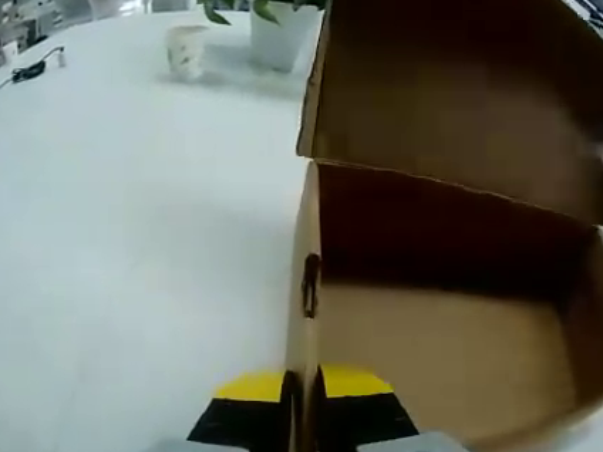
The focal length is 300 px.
Straight-line distance, the surface at (97, 361) to the surface at (269, 242)? Give it in centimetres. Answer in JSON.
Answer:
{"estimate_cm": 15.7}
Of the surface at (125, 107) and the surface at (175, 169), which is a longer way from the camera? Answer in JSON.
Answer:
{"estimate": "surface at (125, 107)"}
The surface at (174, 151) is it farther from camera than the surface at (214, 51)? Answer in JSON.
Answer:
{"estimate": false}
How far into the scene is the surface at (100, 125), counting from the camera? Give it in centimetres. Answer in JSON.
Answer:
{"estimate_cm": 31.6}
How far is the surface at (97, 361) from me, looking through this camera? Give it in centimetres. Answer in JSON.
Answer:
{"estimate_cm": 14.9}
camera to the surface at (269, 242) distance pls
Give it in centimetres. Answer in JSON.
Answer:
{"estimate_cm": 23.3}
Tell me the distance between the surface at (214, 51) and the surface at (174, 151). Give it in centimetres. Answer in JSON.
Answer:
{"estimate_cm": 35.6}
